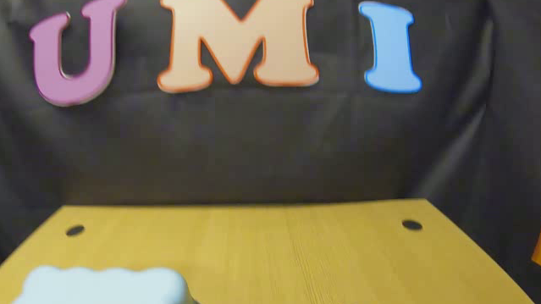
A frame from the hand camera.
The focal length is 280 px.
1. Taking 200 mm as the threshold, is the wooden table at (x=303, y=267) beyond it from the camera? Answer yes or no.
Yes
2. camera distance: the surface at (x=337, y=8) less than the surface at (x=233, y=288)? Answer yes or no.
No
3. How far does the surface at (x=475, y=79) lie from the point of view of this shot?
About 581 mm
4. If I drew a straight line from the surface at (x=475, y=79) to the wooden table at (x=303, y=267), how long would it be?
About 728 mm
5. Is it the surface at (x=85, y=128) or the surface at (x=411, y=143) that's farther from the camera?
The surface at (x=411, y=143)
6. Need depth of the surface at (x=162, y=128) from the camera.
About 569 mm
